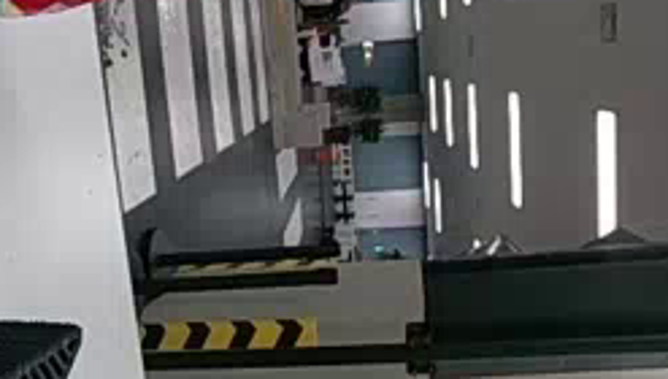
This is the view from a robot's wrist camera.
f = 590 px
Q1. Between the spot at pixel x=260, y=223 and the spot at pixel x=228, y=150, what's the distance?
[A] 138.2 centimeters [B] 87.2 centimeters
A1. [A] 138.2 centimeters

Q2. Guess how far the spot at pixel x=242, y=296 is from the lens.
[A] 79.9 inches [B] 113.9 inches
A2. [B] 113.9 inches

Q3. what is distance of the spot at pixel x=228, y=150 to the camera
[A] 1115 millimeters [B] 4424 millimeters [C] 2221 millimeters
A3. [B] 4424 millimeters

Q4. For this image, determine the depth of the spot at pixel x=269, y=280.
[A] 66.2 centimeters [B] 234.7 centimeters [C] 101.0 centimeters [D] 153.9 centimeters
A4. [B] 234.7 centimeters

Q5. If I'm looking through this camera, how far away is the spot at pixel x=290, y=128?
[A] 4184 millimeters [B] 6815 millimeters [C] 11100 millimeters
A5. [B] 6815 millimeters

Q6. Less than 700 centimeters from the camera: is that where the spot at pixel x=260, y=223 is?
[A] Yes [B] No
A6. [A] Yes

